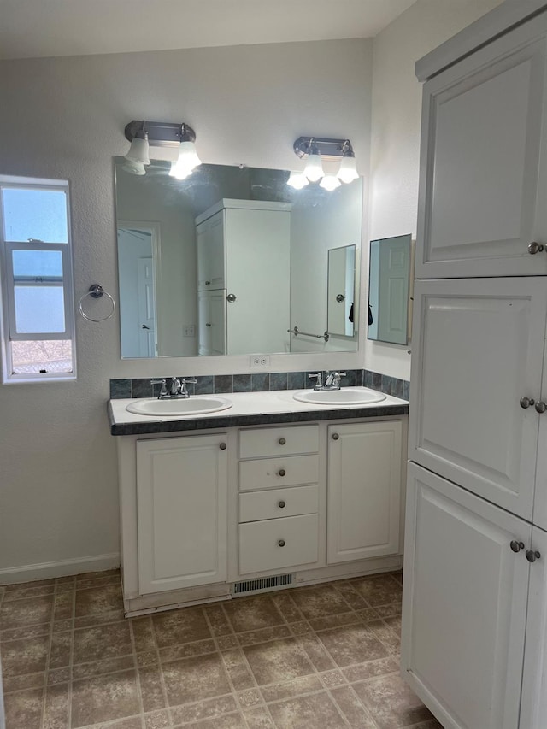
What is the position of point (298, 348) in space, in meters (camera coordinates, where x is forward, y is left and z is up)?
(3.03, -0.14, 0.09)

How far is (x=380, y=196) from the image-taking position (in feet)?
9.57

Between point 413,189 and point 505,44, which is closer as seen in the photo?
point 505,44

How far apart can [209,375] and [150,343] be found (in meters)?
0.35

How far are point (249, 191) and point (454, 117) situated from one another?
152 cm

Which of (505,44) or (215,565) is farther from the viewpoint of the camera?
(215,565)

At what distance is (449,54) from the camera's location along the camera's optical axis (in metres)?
1.46

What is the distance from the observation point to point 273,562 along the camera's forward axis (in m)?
2.52

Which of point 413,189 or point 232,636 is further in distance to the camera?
point 413,189

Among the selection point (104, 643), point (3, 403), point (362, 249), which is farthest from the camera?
point (362, 249)

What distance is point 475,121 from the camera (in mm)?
1389

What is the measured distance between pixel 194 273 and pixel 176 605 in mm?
1570

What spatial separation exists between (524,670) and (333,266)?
218 cm

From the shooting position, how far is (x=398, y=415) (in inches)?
104

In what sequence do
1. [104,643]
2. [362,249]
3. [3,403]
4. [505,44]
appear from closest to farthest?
[505,44], [104,643], [3,403], [362,249]

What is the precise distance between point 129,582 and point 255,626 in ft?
1.85

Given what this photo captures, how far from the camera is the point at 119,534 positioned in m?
2.80

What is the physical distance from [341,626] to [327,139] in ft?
7.76

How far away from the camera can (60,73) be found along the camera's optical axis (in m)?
2.47

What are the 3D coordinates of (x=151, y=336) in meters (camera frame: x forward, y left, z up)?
(2.75, 0.61, 0.14)

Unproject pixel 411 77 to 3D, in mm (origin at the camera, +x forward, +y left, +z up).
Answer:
(2572, -649, 1351)

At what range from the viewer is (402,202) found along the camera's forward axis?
8.91ft

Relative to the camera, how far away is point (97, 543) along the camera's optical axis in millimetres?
2783
